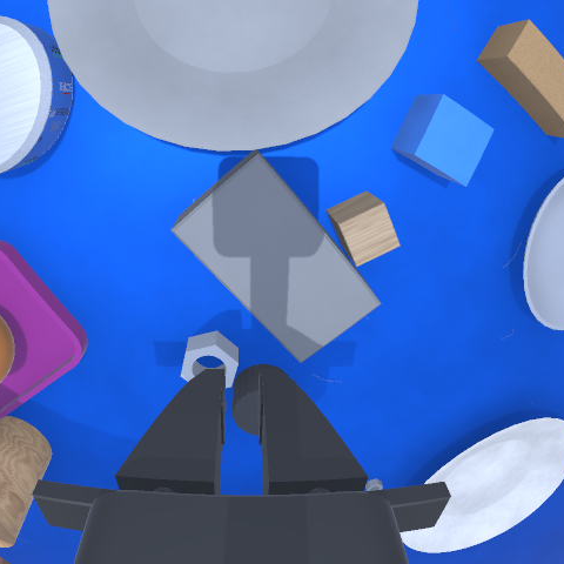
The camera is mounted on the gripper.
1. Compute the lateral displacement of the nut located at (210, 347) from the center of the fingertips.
1.9 cm to the left
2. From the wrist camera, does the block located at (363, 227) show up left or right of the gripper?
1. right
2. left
1
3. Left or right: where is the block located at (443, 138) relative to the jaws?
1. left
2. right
2
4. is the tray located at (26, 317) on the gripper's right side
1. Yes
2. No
2
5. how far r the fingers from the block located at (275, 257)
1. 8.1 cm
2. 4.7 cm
1
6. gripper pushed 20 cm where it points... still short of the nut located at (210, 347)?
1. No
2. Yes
1
